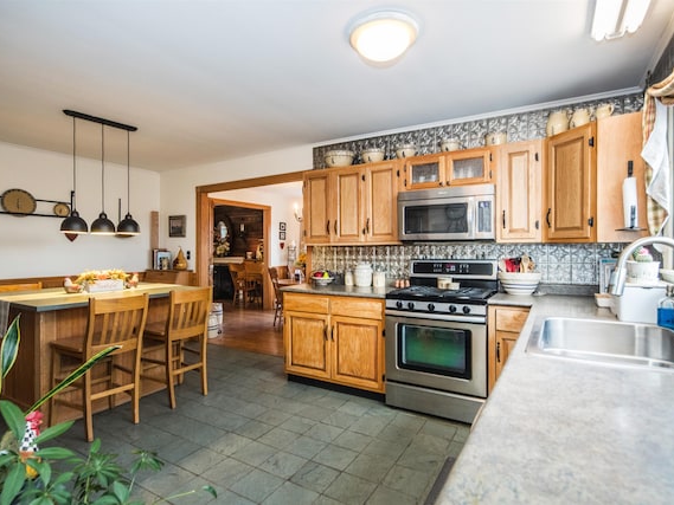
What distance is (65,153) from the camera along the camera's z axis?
176 inches

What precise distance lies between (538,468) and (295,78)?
2.58 m

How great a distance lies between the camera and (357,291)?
323cm

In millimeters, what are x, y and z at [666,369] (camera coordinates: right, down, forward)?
(986, 351, 1153)

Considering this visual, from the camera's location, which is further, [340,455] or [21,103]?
[21,103]

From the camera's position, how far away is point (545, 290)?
3001 mm

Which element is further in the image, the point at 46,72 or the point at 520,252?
the point at 520,252

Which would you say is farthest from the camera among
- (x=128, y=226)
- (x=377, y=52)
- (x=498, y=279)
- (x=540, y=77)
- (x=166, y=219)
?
(x=166, y=219)

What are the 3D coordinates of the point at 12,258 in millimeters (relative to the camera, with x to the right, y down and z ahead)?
(-3612, 65, 4147)

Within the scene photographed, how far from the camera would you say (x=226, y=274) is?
30.2 feet

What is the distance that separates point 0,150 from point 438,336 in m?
4.88

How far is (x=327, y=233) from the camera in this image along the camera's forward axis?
3677 millimetres

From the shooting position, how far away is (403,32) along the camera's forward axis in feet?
6.45

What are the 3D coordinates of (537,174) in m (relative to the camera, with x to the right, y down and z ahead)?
(1.46, -0.57, 2.80)

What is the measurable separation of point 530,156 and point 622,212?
75 cm

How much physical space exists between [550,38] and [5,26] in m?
2.94

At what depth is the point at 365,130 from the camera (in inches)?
148

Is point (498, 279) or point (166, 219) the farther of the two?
point (166, 219)

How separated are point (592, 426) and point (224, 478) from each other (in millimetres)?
1896

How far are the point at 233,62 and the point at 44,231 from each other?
361 cm

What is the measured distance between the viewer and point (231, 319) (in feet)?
21.4

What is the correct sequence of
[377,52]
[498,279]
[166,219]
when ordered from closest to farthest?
[377,52]
[498,279]
[166,219]

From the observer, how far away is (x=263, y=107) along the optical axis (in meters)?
3.10
